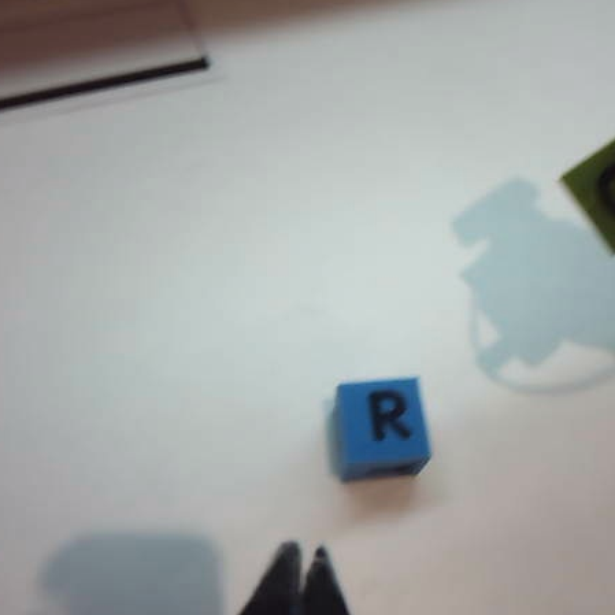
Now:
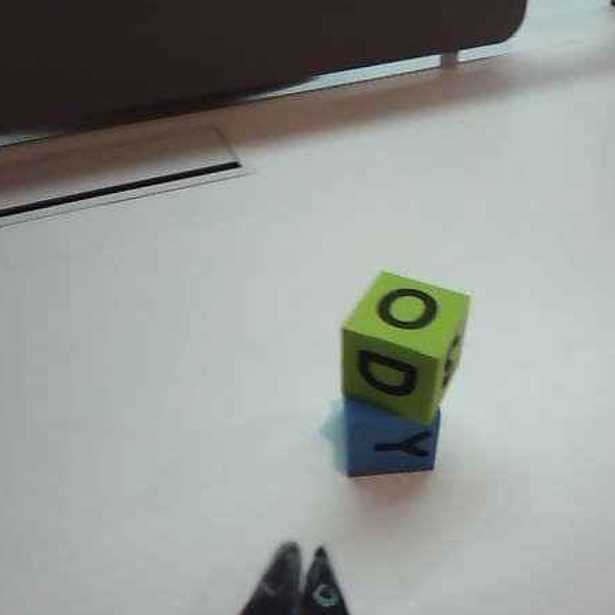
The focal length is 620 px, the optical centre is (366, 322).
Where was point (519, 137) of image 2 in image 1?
[530, 50]
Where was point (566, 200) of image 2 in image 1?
[564, 153]
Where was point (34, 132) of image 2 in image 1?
out of view
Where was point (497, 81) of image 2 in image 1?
out of view
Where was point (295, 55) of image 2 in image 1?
out of view
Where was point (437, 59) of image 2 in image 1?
out of view
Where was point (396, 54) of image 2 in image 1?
out of view
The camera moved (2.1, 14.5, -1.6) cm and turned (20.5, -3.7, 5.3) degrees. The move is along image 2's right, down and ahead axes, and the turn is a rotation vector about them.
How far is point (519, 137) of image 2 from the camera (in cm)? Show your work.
In image 1: (530, 50)
Lens distortion: small
Corrected for the turn = (530, 50) rotated by (-20.5, 3.7, -5.3) degrees = (543, 270)
Parallax in y = 270 − 137 = 133 px
Pixels from centre = 270 − 322 = -52 px
Depth = (focal length × move down − pixels from centre × move ahead) ÷ parallax = (620 × 14.5 − (-52) × (-1.6)) ÷ 133 = (8990 − 83.2) ÷ 133 = 8906.8 ÷ 133 = 67.0 cm
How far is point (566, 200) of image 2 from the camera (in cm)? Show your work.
In image 1: (564, 153)
Lens distortion: small
Corrected for the turn = (564, 153) rotated by (-20.5, 3.7, -5.3) degrees = (595, 359)
Parallax in y = 359 − 200 = 159 px
Pixels from centre = 359 − 322 = 37 px
Depth = (focal length × move down − pixels from centre × move ahead) ÷ parallax = (620 × 14.5 − 37 × (-1.6)) ÷ 159 = (8990 − (-59.2)) ÷ 159 = 9049.2 ÷ 159 = 56.9 cm
